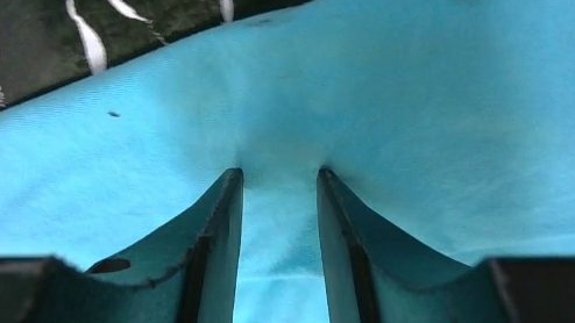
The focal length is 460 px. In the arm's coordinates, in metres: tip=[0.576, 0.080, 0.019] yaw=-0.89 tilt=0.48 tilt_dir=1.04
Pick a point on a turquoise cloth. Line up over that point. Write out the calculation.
Turquoise cloth: at (469, 84)
Where the gripper would land: (279, 176)
Offset right in the image ~ 0.055 m
Offset up in the image ~ 0.036 m
Image right, in the arm's axes = (cos(yaw), sin(yaw)) = (cos(-0.89), sin(-0.89)) = (0.629, -0.777)
Image up, in the arm's axes = (-sin(yaw), cos(yaw)) = (0.777, 0.629)
Move = offset right * image right + offset up * image up = 0.055 * (0.629, -0.777) + 0.036 * (0.777, 0.629) = (0.063, -0.020) m
New position = tip + move = (0.576, 0.080) + (0.063, -0.020) = (0.639, 0.060) m
Length of the move = sqrt(0.063**2 + (-0.020)**2) = 0.066 m
Lined up to begin with (within 0.02 m)? 0.066 >= 0.02, so no
